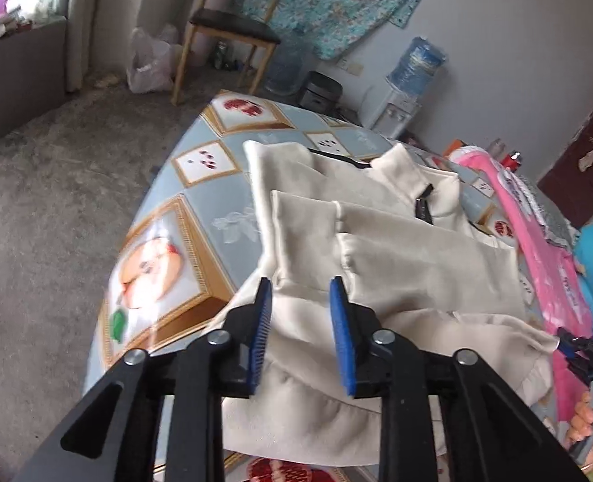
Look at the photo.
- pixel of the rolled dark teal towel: not in this picture
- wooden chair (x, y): column 232, row 21
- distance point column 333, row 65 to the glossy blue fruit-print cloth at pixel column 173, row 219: 186.7 centimetres
